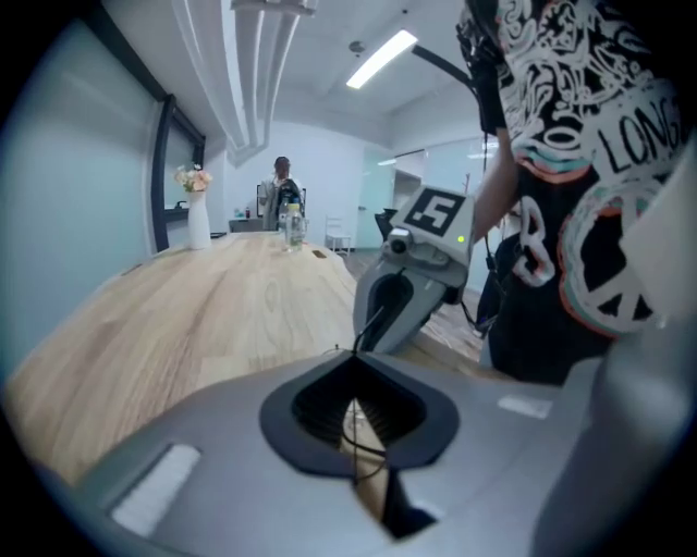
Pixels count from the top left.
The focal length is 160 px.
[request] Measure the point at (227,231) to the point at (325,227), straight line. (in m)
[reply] 2.00 metres.
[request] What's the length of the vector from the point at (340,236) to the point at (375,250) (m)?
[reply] 1.16 metres.
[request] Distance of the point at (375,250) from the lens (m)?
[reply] 4.20 metres.
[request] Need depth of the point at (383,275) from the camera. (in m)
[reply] 0.19 metres.
